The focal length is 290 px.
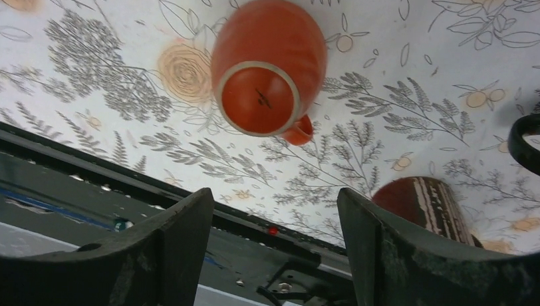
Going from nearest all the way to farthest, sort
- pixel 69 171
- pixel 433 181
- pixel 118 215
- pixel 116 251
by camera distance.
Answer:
1. pixel 116 251
2. pixel 433 181
3. pixel 69 171
4. pixel 118 215

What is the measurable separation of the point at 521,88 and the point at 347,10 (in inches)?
4.49

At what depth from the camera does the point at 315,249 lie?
0.292 metres

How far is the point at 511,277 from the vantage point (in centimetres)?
4.2

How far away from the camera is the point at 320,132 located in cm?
20.1

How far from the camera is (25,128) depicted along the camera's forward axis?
0.765ft

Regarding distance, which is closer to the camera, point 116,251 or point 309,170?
point 116,251

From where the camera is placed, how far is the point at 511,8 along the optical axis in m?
0.141

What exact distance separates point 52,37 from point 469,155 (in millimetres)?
286

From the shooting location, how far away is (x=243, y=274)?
32.4cm

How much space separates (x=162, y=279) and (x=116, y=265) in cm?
2.7

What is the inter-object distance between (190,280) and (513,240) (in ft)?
0.922

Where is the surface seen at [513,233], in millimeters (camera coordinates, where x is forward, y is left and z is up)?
(239, -210, -69)

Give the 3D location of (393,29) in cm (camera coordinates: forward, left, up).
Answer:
(15.4, -6.7, 6.7)

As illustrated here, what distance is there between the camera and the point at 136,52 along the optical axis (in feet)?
0.594

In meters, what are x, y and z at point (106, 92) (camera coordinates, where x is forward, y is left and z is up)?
(0.203, 0.114, 0.042)

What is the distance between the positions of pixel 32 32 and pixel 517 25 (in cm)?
27.8

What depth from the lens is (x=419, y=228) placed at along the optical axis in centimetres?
8.7

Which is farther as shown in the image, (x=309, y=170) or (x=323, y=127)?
(x=309, y=170)

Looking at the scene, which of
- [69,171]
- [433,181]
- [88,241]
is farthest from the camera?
[88,241]

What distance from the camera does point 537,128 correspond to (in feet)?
0.533

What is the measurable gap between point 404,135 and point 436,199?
5.2 cm

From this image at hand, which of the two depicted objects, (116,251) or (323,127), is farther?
(323,127)
